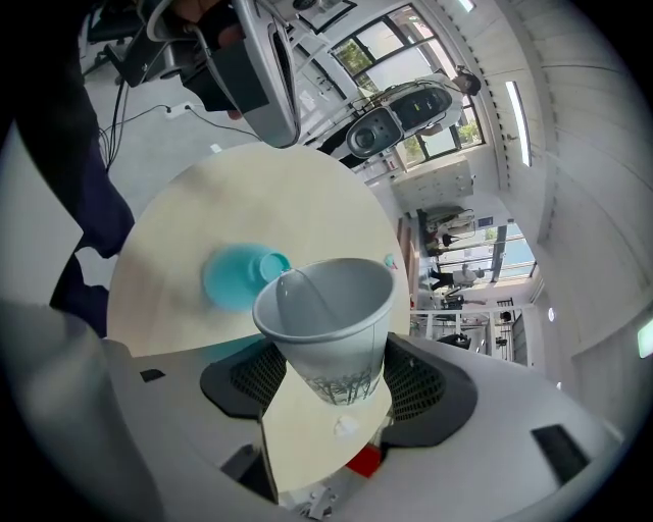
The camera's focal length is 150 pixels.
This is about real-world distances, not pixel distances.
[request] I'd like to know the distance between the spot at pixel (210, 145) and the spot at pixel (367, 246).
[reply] The Euclidean distance from the spot at pixel (210, 145) to the spot at pixel (367, 246) measures 1331mm.
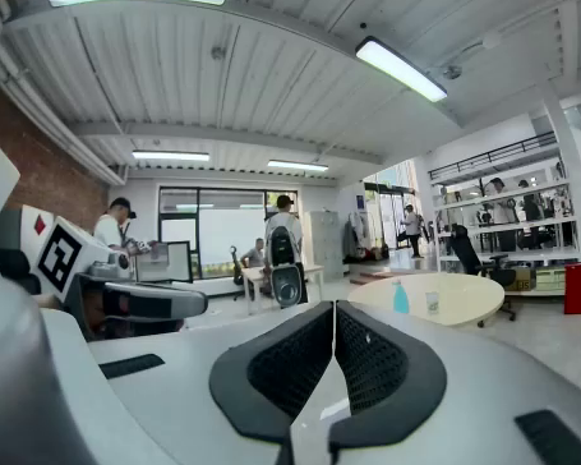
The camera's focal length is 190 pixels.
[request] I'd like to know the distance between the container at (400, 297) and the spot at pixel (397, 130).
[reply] The Euclidean distance from the container at (400, 297) to the spot at pixel (397, 130) measures 3083mm.
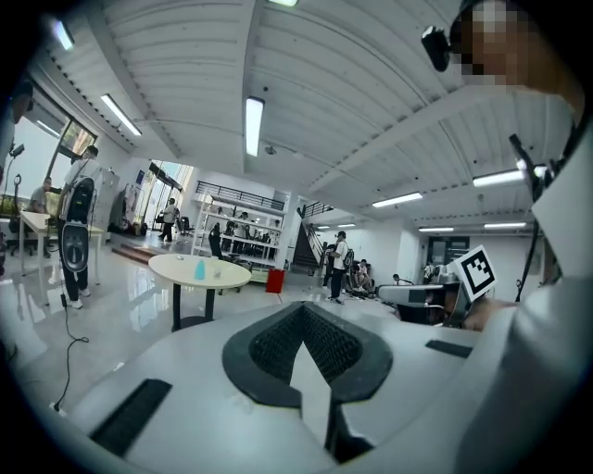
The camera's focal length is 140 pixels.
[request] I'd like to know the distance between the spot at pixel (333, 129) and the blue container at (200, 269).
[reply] The Euclidean distance from the spot at pixel (333, 129) to the blue container at (200, 269) measures 2329mm.
